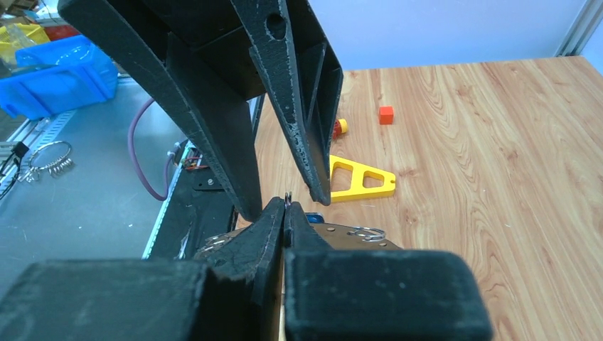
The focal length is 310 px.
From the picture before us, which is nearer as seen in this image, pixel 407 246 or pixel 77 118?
pixel 407 246

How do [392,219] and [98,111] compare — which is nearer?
[392,219]

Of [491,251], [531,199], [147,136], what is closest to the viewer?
[491,251]

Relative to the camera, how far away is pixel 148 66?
0.417 ft

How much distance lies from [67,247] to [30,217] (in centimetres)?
12.7

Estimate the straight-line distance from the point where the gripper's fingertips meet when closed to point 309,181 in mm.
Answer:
20

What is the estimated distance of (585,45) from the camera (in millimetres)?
677

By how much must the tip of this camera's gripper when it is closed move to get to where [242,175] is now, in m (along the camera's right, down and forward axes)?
(-0.022, -0.014, 0.006)

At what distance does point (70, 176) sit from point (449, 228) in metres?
0.707

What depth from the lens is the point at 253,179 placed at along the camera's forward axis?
0.165 metres

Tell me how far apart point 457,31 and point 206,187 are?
654 mm

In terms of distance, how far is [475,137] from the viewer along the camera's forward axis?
1.824 feet

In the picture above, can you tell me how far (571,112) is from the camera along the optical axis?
0.567 m

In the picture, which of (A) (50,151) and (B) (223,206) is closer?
(B) (223,206)

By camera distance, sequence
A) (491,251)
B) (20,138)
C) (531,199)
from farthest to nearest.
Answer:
(20,138)
(531,199)
(491,251)

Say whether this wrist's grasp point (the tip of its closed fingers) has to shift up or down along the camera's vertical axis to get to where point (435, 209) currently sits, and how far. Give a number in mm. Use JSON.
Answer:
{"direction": "down", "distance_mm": 45}

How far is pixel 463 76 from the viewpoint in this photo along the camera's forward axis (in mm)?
672

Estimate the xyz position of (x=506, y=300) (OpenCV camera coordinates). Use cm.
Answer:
(26.1, 16.5, 37.9)

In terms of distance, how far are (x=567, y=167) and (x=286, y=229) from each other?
1.934 feet

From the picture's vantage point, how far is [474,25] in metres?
0.684

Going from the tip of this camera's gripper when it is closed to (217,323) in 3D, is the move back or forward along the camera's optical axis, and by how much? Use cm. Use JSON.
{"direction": "back", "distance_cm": 10.4}

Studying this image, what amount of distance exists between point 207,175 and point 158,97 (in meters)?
0.443

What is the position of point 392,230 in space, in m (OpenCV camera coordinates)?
(0.141, 0.093, 0.458)

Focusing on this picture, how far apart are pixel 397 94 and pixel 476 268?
0.389 m

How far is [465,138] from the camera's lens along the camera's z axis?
557mm

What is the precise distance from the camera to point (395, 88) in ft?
2.212

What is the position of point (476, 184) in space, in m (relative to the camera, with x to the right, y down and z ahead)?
(0.288, 0.025, 0.492)
